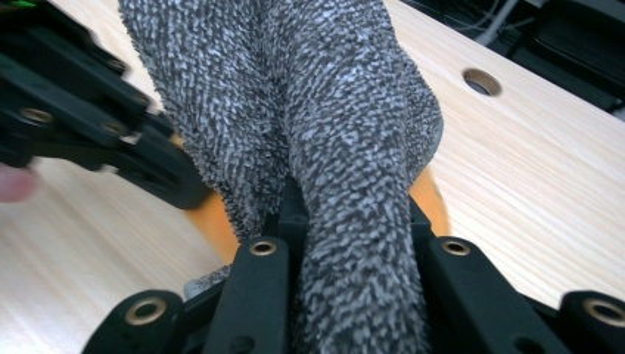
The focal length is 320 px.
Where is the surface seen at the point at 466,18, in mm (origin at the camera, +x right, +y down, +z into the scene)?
(816, -836, 1681)

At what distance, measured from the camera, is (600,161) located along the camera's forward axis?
1.106 feet

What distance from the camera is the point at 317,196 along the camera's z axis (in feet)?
0.26

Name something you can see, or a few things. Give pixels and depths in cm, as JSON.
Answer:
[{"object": "grey cloth", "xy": [325, 95], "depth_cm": 8.7}]

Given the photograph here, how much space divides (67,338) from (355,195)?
0.596 feet

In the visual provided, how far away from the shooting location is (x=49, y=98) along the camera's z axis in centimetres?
10.6

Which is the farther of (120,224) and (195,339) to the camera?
(120,224)

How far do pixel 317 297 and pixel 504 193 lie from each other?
0.28 m

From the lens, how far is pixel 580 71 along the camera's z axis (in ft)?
3.11

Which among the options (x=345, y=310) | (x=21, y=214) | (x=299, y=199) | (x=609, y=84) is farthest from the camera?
(x=609, y=84)

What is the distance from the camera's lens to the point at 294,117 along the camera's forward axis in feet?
0.30

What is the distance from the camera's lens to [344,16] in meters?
0.09

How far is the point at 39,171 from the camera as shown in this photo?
0.21 metres

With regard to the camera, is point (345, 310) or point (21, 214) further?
point (21, 214)

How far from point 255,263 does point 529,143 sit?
1.170 feet

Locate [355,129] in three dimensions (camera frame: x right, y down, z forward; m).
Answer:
(0.011, -0.012, 0.080)

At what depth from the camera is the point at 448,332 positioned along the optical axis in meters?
0.06

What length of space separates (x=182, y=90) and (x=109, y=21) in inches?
11.46
